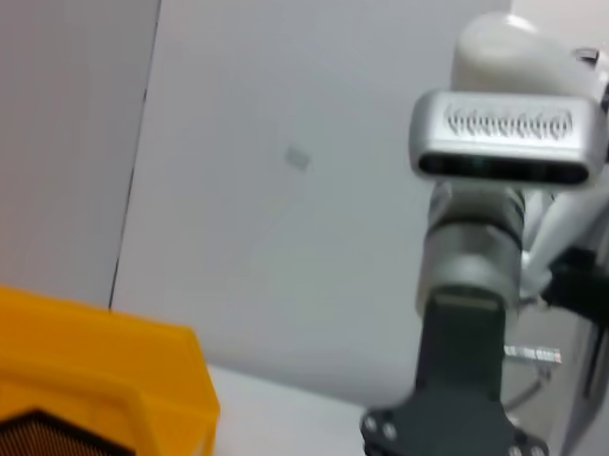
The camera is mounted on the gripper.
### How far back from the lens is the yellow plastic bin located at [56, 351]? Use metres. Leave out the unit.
0.563

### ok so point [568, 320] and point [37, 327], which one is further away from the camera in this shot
point [568, 320]

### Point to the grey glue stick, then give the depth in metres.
Not visible

